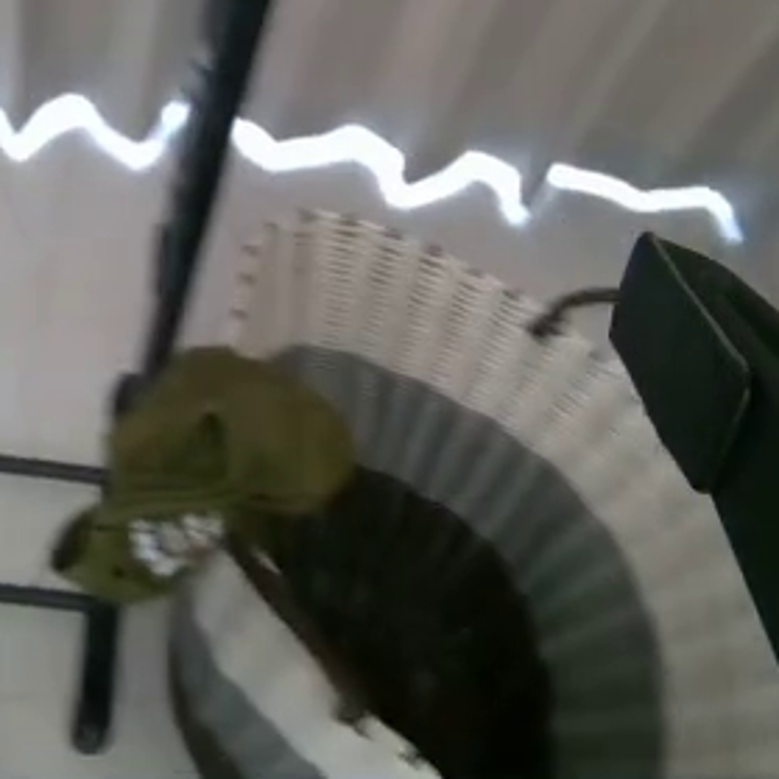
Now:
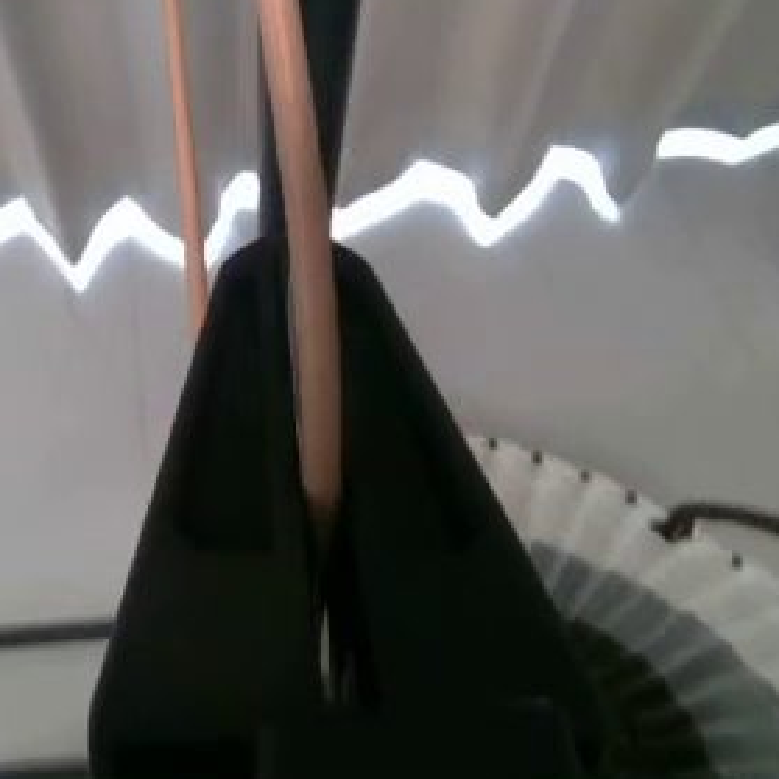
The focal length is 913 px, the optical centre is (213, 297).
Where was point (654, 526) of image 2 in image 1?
[531, 327]
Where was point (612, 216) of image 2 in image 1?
[518, 220]
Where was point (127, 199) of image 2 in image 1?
[81, 90]
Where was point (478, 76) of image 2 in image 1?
[425, 52]
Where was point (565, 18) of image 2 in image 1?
[511, 5]
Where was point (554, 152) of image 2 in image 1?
[474, 151]
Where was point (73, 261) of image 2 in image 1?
[16, 132]
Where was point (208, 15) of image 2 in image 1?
out of view
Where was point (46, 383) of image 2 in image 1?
out of view
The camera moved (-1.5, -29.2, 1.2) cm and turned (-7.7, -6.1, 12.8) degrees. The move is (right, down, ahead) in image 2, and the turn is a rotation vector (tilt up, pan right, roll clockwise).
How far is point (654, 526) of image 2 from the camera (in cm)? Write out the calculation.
In image 1: (531, 327)
Lens distortion: small
Corrected for the turn = (531, 327) rotated by (7.7, 6.1, -12.8) degrees = (632, 117)
Parallax in y = 117 − 526 = -409 px
Pixels from centre = 117 − 297 = -180 px
Depth = (focal length × move down − pixels from centre × move ahead) ÷ parallax = (913 × (-29.2) − (-180) × 1.2) ÷ (-409) = (-26659.6 − (-216)) ÷ (-409) = -26443.6 ÷ (-409) = 64.7 cm
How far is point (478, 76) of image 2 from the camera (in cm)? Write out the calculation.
In image 1: (425, 52)
Lens distortion: small
Corrected for the turn = (425, 52) rotated by (7.7, 6.1, -12.8) degrees = (464, -150)
Parallax in y = -150 − 76 = -226 px
Pixels from centre = -150 − 297 = -447 px
Depth = (focal length × move down − pixels from centre × move ahead) ÷ parallax = (913 × (-29.2) − (-447) × 1.2) ÷ (-226) = (-26659.6 − (-536.4)) ÷ (-226) = -26123.2 ÷ (-226) = 115.6 cm
